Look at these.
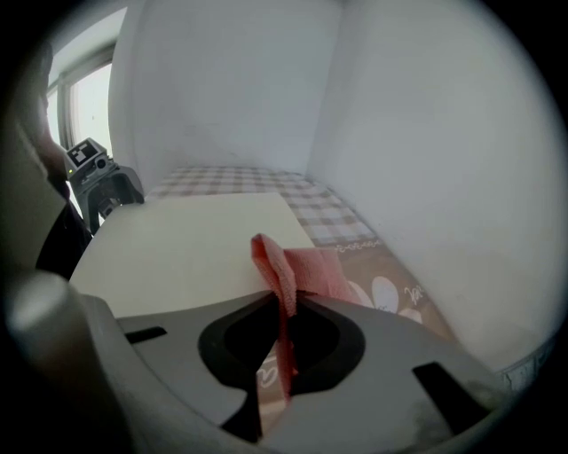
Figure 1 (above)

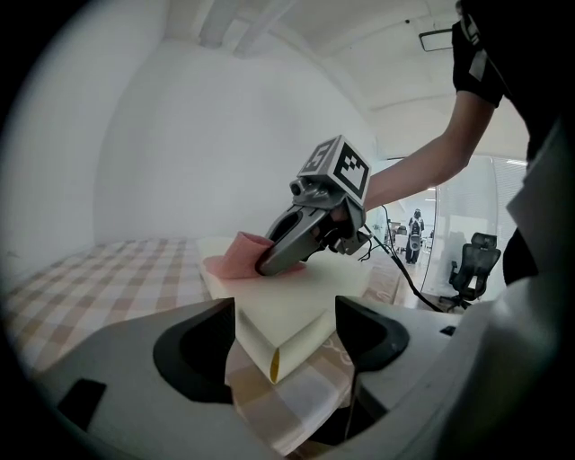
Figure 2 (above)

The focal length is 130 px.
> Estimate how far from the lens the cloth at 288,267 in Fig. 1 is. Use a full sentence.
The cloth at 288,267 in Fig. 1 sits 10.2 centimetres from the camera.
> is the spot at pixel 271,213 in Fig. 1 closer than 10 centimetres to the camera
no
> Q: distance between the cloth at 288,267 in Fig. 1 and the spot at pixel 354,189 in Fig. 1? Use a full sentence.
The cloth at 288,267 in Fig. 1 and the spot at pixel 354,189 in Fig. 1 are 44.3 centimetres apart.
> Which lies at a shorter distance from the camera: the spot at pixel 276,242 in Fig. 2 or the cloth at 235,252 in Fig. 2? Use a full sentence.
Of the spot at pixel 276,242 in Fig. 2 and the cloth at 235,252 in Fig. 2, the shallower in depth is the cloth at 235,252 in Fig. 2.
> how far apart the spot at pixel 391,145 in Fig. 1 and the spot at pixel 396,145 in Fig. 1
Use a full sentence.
The spot at pixel 391,145 in Fig. 1 and the spot at pixel 396,145 in Fig. 1 are 1.4 centimetres apart.
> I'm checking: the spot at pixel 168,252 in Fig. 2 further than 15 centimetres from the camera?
yes
